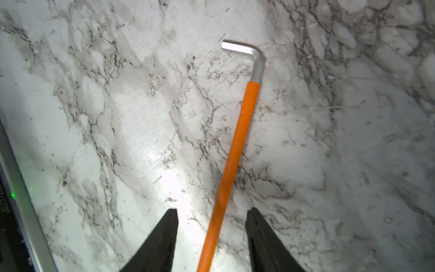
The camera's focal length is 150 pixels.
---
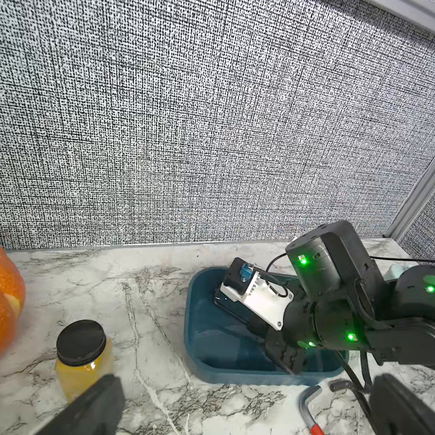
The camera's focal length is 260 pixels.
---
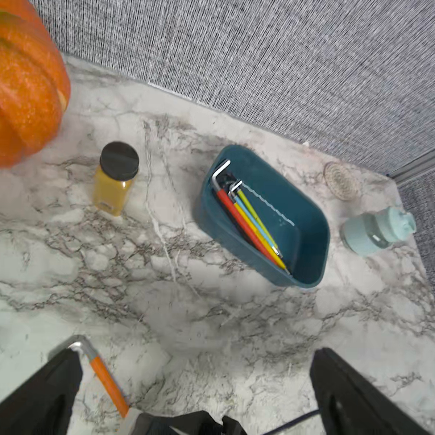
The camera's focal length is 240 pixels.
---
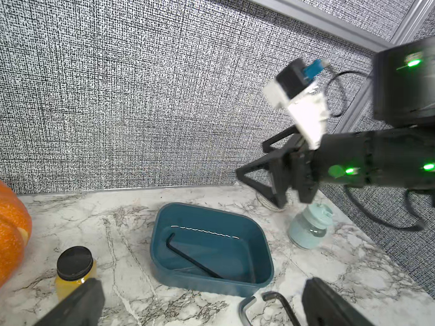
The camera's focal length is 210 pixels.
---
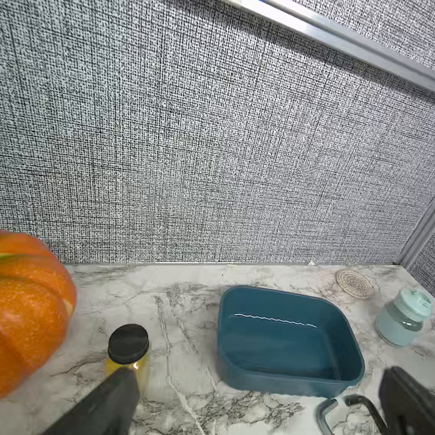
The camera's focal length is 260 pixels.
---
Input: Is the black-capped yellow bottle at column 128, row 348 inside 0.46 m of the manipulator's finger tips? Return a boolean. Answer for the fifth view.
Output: true
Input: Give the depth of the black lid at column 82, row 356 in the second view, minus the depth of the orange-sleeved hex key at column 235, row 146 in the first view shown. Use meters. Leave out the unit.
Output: 0.125
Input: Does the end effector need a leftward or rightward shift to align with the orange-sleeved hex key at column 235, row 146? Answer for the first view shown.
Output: right
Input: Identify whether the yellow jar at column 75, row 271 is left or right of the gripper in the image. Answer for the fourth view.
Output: left
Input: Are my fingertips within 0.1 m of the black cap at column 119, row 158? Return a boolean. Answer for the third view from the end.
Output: false
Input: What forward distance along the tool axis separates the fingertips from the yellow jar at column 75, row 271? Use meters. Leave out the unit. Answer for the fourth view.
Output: 0.129
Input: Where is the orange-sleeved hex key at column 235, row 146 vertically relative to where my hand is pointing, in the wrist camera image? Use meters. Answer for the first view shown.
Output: up 0.021
